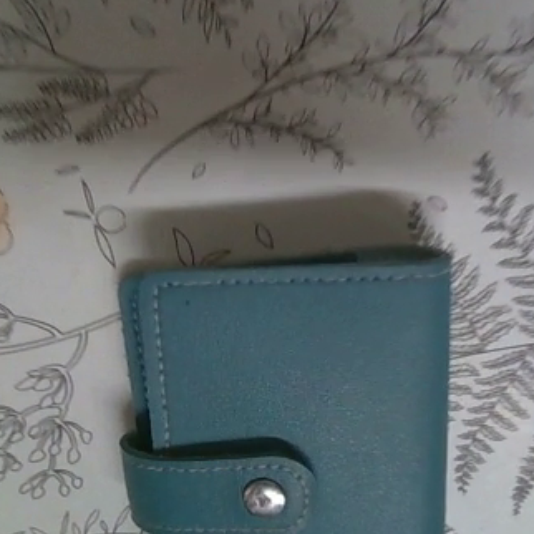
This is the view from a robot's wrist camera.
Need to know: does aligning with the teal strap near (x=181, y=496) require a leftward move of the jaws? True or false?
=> true
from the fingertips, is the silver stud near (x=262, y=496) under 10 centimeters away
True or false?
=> true
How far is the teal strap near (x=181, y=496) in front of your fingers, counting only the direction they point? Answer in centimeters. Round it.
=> approx. 4 centimeters
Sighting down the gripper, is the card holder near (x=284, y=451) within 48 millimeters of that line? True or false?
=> true
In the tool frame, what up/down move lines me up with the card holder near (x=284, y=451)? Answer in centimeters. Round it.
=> down by 3 centimeters
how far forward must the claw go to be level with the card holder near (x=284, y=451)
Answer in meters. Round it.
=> approx. 0.04 meters
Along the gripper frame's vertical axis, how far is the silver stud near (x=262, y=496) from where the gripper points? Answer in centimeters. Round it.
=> down by 4 centimeters
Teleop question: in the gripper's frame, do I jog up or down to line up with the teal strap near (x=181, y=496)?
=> down
